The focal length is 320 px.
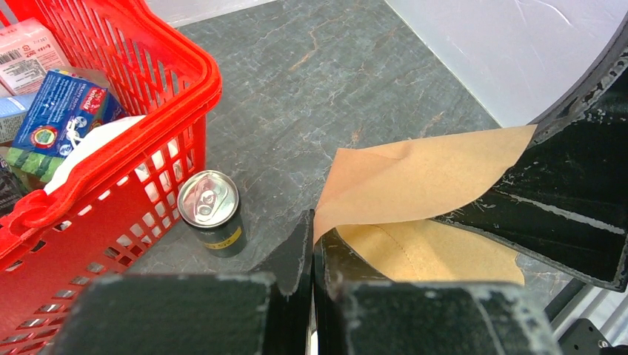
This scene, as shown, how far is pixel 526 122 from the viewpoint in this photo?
59.2 cm

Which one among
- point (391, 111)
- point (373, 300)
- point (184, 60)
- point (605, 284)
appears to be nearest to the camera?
point (373, 300)

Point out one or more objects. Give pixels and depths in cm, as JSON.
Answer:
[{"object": "black can", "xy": [212, 212], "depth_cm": 28.5}, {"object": "filter", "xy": [415, 181], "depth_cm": 12.1}]

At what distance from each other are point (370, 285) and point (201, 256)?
412mm

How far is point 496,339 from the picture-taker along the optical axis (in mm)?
30

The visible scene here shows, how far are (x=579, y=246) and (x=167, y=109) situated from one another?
23.2 centimetres

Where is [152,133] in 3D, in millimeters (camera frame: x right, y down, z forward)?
(-107, -29, 204)

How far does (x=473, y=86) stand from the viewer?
24.58 inches

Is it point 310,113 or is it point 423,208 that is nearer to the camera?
point 423,208

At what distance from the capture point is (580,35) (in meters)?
0.482

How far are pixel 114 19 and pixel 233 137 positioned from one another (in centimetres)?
23.3

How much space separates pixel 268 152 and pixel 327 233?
0.387 metres

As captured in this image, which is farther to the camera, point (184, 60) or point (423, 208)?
point (184, 60)

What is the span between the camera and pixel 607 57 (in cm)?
10.4

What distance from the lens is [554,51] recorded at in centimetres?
51.7

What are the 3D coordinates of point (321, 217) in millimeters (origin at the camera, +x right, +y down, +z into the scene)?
(1, 16, 125)

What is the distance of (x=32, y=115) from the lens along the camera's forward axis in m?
0.326

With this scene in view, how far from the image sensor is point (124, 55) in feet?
0.994
